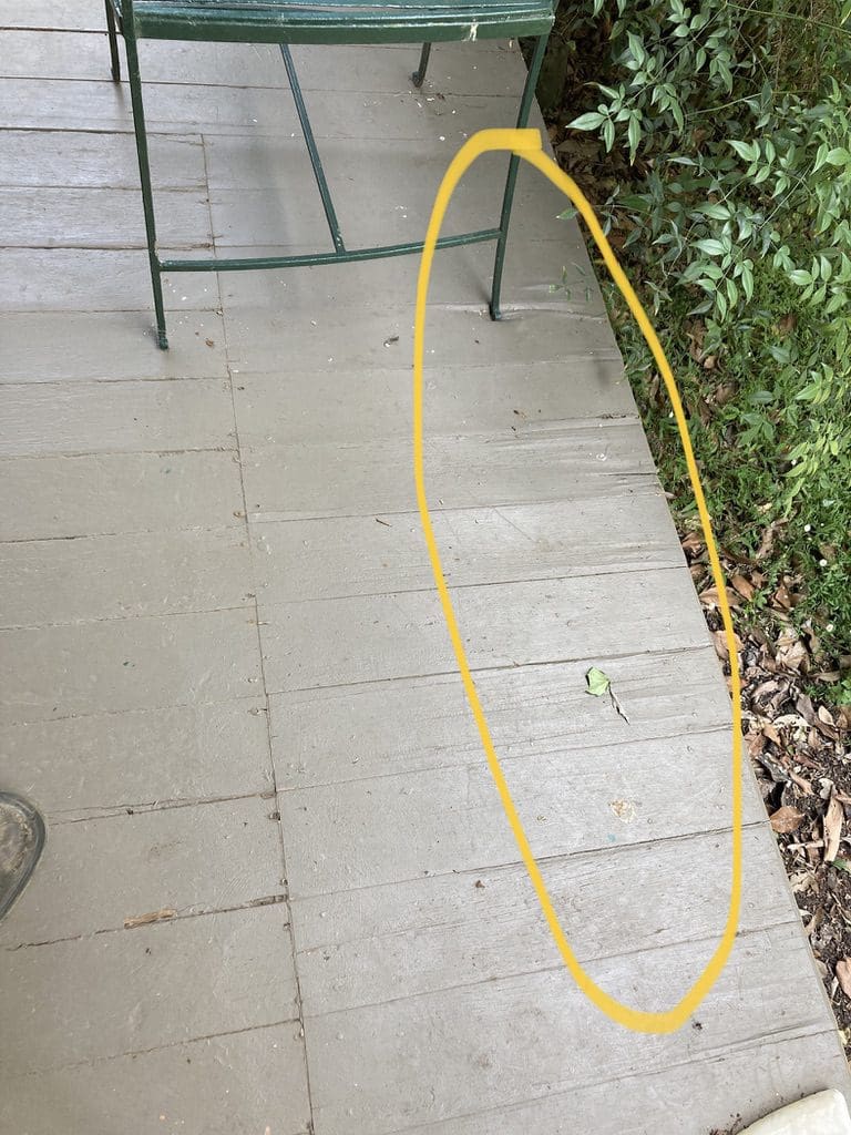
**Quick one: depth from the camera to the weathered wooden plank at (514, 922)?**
131 centimetres

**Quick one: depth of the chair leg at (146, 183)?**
142 centimetres

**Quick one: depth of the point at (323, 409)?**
155 centimetres

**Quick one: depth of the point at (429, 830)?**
134 centimetres

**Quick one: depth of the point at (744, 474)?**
187 centimetres

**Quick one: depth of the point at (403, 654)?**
142 centimetres

